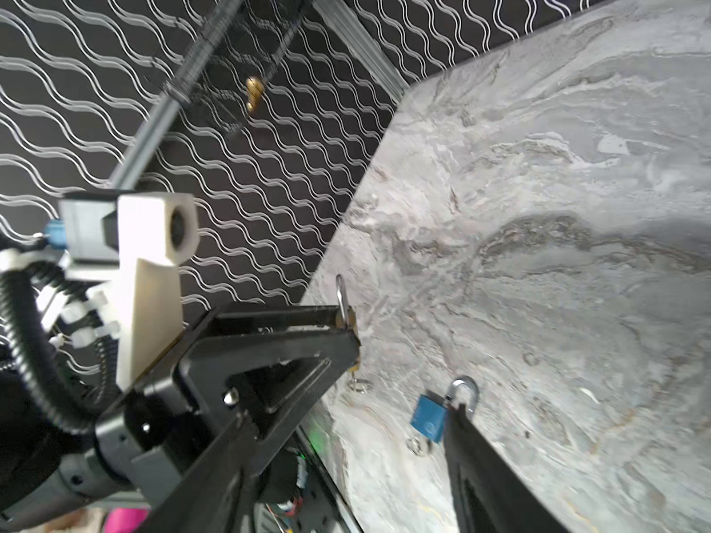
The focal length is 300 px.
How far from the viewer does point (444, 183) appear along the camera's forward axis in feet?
1.61

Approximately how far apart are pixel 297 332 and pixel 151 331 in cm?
7.0

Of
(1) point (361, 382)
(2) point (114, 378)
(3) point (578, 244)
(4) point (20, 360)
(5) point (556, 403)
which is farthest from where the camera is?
(1) point (361, 382)

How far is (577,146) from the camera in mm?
352

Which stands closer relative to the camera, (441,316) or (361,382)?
(441,316)

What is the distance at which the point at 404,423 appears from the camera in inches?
14.49

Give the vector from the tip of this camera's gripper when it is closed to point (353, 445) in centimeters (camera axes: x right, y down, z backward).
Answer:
(0.0, 17.7, -31.1)

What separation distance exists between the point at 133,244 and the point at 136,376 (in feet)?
0.19

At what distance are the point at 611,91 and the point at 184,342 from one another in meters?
0.49

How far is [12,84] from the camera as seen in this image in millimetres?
411

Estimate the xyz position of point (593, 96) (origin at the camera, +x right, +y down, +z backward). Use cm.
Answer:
(28.7, -19.4, -36.3)

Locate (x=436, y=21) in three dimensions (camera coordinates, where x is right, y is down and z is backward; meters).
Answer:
(0.160, -0.457, -0.586)

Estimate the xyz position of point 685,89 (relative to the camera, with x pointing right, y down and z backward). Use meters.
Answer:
(0.324, -0.163, -0.297)

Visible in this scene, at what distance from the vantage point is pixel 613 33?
0.38 metres

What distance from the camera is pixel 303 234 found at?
717 mm

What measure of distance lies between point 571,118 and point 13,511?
0.57 meters

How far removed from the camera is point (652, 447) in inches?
8.72

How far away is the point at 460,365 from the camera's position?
1.137 ft

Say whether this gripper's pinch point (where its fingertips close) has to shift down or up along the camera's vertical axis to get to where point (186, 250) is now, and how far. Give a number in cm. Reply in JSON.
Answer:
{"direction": "up", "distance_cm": 5.6}

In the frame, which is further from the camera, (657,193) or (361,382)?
(361,382)

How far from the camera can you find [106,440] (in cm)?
11.5

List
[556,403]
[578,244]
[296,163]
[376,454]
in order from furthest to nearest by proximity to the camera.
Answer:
[296,163], [376,454], [578,244], [556,403]

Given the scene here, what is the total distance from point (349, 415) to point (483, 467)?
0.40 metres

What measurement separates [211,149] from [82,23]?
0.770ft

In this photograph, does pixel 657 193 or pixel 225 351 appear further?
pixel 657 193

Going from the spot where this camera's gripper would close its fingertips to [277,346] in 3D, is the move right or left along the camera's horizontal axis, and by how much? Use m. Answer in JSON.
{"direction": "left", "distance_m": 0.035}

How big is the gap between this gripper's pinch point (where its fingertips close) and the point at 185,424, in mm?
83
